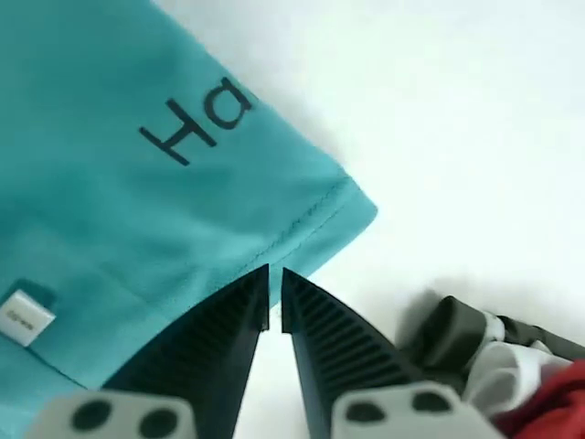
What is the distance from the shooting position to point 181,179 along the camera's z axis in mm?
156

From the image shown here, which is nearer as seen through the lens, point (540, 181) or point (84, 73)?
point (84, 73)

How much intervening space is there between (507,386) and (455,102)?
0.118 m

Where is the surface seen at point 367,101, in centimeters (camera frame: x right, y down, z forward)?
(2.7, -4.9, 17.1)

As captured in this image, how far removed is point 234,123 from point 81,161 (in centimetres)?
5.5

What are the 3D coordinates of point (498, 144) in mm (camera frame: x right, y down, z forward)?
(89, -34, 186)

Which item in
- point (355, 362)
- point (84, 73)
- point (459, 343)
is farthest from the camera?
point (459, 343)

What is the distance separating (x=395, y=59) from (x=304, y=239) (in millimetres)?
83

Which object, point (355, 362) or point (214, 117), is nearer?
point (355, 362)

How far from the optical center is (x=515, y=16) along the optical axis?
18.1 centimetres

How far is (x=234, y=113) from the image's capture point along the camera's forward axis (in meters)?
0.153

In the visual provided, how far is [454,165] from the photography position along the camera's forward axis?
18.3 centimetres

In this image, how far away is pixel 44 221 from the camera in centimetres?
14.7

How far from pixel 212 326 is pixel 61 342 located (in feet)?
0.282

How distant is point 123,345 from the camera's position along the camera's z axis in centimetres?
15.8

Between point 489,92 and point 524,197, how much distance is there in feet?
0.167

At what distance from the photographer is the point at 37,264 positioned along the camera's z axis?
0.149 m

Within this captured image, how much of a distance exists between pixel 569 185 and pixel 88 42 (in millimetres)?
212

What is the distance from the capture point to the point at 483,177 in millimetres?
187

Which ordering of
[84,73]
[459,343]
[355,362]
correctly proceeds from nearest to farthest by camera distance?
[355,362] < [84,73] < [459,343]

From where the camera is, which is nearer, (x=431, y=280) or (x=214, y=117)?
(x=214, y=117)

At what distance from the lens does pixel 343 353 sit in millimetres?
94

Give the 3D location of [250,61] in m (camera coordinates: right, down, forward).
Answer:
(-0.020, -0.061, 0.159)
